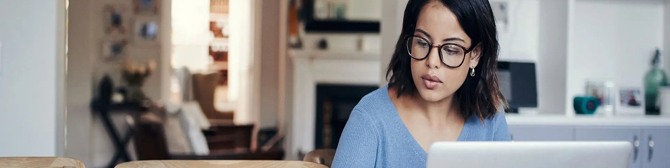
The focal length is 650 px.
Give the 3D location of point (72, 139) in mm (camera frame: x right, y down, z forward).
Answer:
(-2479, 520, 6125)

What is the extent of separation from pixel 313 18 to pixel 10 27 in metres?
3.90

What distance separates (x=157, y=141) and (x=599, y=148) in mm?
3397

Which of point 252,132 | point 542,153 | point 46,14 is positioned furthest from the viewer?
point 252,132

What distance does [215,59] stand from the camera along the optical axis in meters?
8.34

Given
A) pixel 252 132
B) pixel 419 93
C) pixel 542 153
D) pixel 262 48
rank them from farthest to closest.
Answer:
pixel 262 48, pixel 252 132, pixel 419 93, pixel 542 153

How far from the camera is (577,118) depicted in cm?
295

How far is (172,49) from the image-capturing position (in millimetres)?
7980

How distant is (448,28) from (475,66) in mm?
162

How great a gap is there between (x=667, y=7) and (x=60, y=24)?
120 inches

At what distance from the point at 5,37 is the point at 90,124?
171 inches

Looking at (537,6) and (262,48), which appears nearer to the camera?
(537,6)

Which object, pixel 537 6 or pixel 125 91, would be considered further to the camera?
pixel 125 91

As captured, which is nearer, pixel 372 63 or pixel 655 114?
pixel 655 114

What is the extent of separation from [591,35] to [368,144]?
2.56m

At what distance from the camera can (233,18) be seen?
8.26m

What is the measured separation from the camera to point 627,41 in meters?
3.54

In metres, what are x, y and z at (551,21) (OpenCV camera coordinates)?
(1.09, -0.31, 3.26)

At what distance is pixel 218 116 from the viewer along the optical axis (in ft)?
25.8

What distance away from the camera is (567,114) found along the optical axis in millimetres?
3123

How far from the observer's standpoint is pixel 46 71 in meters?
2.18

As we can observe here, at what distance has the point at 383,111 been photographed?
4.65 ft

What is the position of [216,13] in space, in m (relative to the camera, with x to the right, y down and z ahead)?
(-1.51, -0.90, 8.30)
